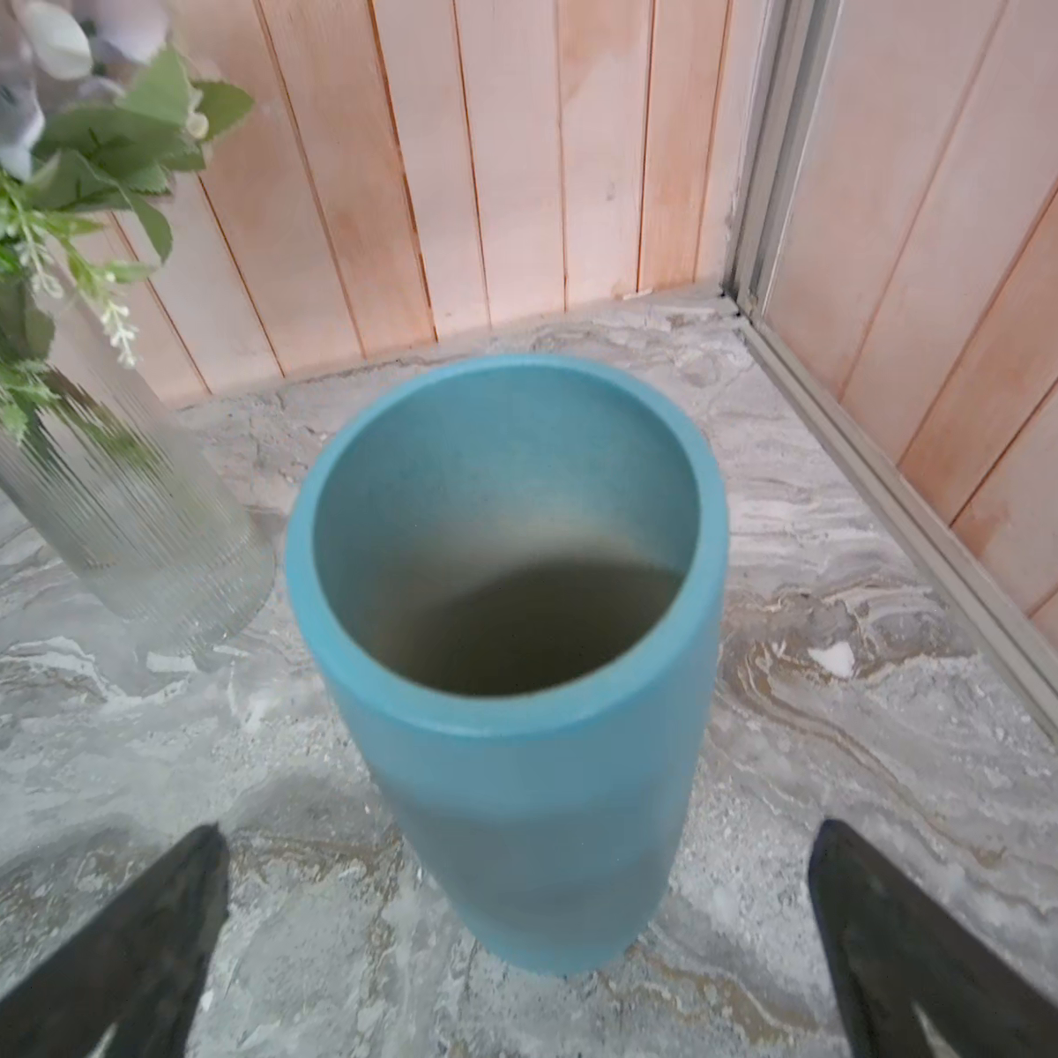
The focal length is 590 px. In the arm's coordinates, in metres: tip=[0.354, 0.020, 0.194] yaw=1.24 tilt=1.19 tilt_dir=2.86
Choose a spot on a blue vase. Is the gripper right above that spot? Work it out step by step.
Blue vase: at (513, 778)
Where the gripper would land: (561, 979)
Error right in the picture ≈ 0.002 m
Error up in the picture ≈ 0.005 m
Picture right, in the arm's axes = (cos(yaw), sin(yaw)) = (cos(1.24), sin(1.24)) = (0.325, 0.946)
Picture up, in the arm's axes = (-sin(yaw), cos(yaw)) = (-0.946, 0.325)
Move = error right × picture right + error up × picture up = 0.002 × (0.325, 0.946) + 0.005 × (-0.946, 0.325) = (-0.004, 0.004) m
New position = tip + move = (0.354, 0.020) + (-0.004, 0.004) = (0.350, 0.024) m
Length of the move = √((-0.004)² + 0.004²) = 0.006 m
Lined up (within 0.02 m)? 0.006 < 0.02, so yes
